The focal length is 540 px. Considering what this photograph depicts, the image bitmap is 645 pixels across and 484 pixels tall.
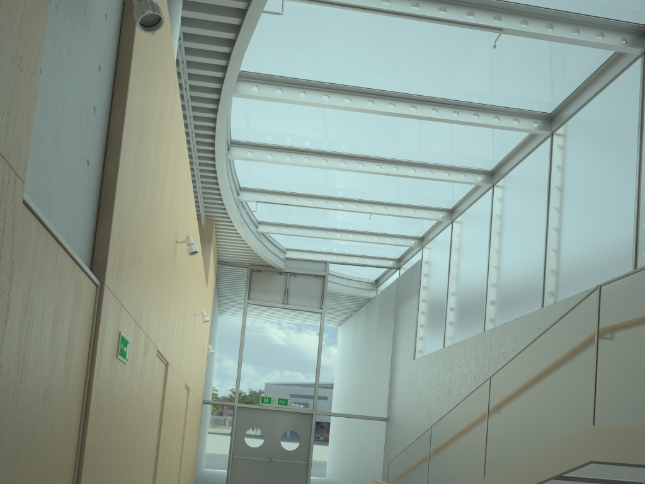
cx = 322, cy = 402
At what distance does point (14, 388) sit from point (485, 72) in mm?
6990

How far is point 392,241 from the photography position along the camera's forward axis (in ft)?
40.9

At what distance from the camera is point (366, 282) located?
14.1m

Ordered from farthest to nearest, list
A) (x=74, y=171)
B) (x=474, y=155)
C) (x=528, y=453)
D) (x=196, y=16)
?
(x=474, y=155) → (x=196, y=16) → (x=528, y=453) → (x=74, y=171)

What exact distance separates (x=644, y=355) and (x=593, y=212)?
3.93 meters

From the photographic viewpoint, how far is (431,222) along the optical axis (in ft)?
38.0

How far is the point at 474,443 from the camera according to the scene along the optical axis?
18.0 ft

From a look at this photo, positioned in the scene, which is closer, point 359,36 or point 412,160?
point 359,36

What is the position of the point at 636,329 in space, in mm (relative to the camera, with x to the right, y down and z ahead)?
(2004, -466, 3416)

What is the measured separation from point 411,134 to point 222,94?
3126 mm

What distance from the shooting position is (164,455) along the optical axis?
5.95 m

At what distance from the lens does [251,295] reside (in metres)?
13.6

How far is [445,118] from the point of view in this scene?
285 inches

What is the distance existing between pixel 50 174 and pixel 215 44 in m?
4.57

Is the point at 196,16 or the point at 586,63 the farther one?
the point at 586,63

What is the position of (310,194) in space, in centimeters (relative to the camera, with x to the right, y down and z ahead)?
(-22, -401, 1032)

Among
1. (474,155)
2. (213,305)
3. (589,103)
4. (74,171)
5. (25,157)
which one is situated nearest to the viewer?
(25,157)

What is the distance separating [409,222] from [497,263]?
3.42m

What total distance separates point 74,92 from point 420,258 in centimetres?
1126

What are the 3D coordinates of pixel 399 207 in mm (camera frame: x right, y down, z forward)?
(1545, -3896, 10718)

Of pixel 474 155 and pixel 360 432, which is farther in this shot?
pixel 360 432

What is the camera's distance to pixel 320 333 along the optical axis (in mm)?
13745

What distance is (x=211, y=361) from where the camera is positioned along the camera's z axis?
522 inches
